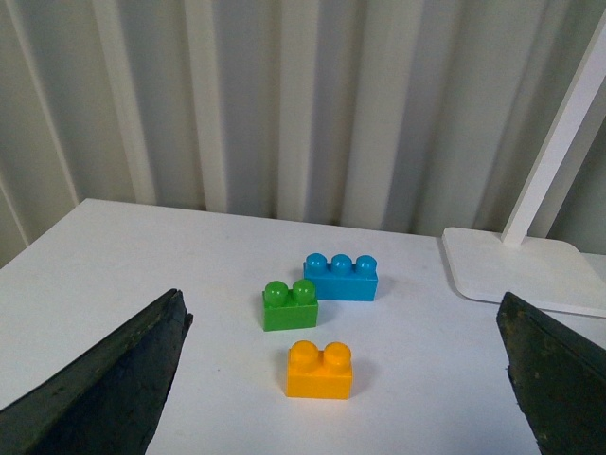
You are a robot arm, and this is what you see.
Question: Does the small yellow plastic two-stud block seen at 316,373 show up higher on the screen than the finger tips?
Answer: No

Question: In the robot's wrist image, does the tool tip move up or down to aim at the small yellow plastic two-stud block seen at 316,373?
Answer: Down

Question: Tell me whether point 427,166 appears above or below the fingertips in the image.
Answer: Above

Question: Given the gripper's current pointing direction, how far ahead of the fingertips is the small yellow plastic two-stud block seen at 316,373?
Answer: About 16.9 centimetres

